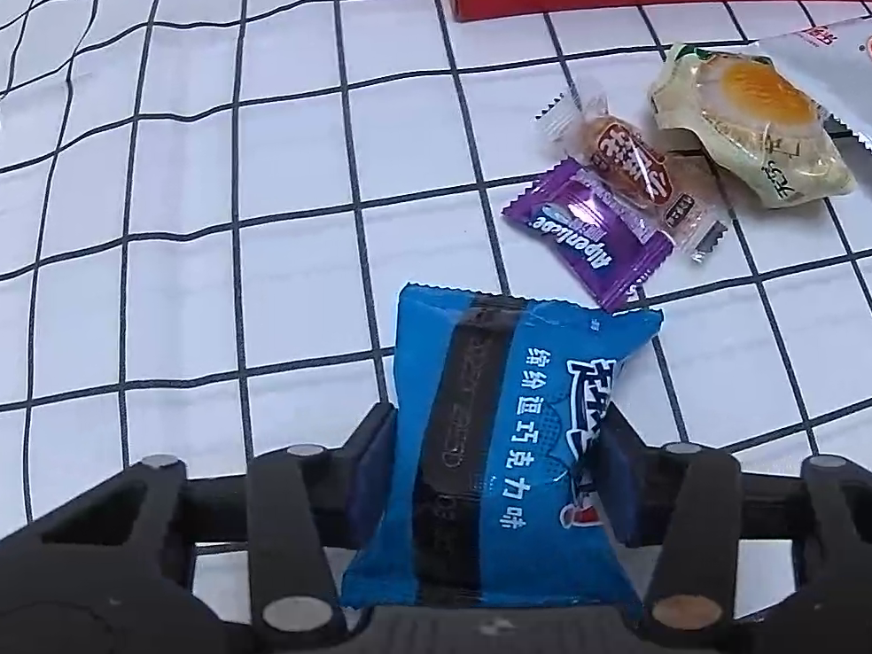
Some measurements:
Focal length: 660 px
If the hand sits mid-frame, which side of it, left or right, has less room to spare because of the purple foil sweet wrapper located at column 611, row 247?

Right.

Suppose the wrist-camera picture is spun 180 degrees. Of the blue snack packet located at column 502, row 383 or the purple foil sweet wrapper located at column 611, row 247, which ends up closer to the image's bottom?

The purple foil sweet wrapper.

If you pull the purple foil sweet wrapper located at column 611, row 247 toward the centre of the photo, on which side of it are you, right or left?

Left.

